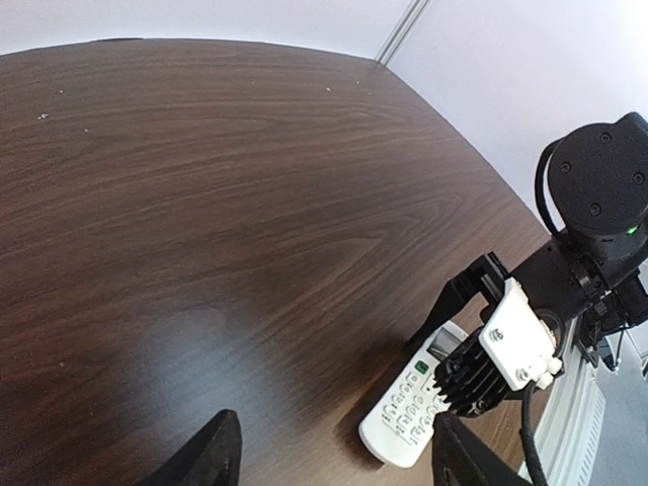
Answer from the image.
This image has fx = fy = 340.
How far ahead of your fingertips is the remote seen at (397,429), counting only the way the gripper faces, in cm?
roughly 7.4 centimeters
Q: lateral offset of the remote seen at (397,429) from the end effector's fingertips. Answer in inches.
right 1.6 inches
